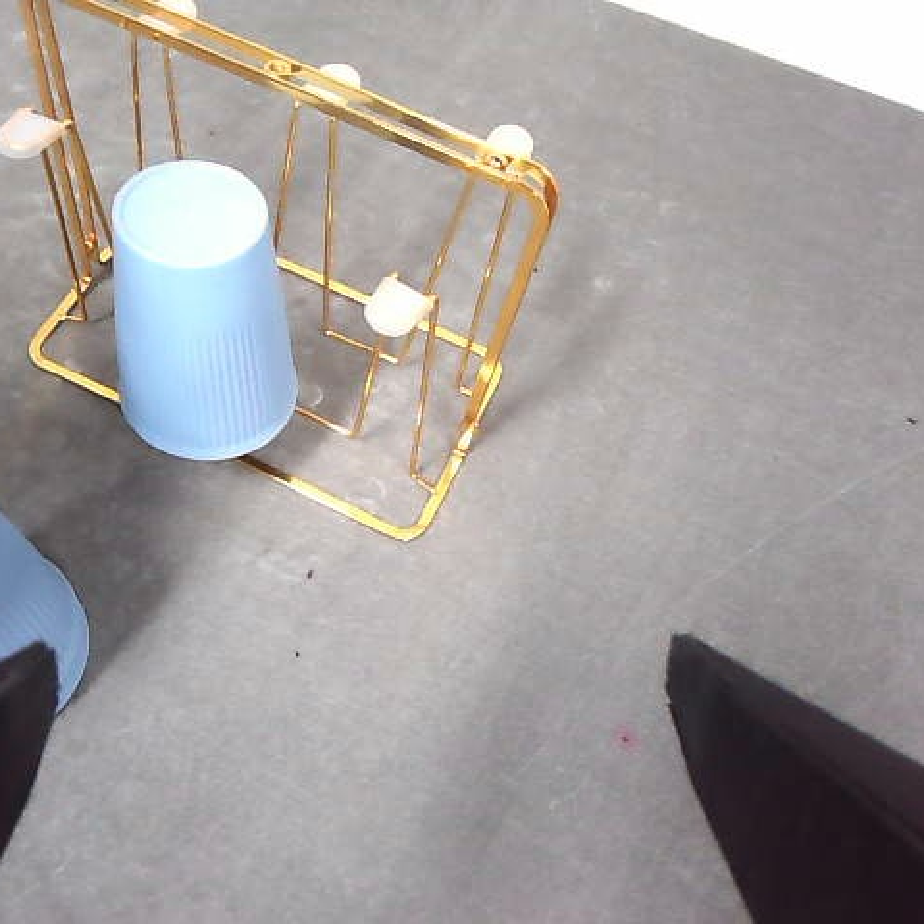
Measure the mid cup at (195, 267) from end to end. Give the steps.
Real size ≈ 12.3 cm
Opposite edges: (183, 161), (217, 459)
Size in the image = sqrt((217 - 183)^2 + (459 - 161)^2) = 300 px
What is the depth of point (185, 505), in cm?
42.4
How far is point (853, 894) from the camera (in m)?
0.083
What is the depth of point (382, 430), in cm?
45.6
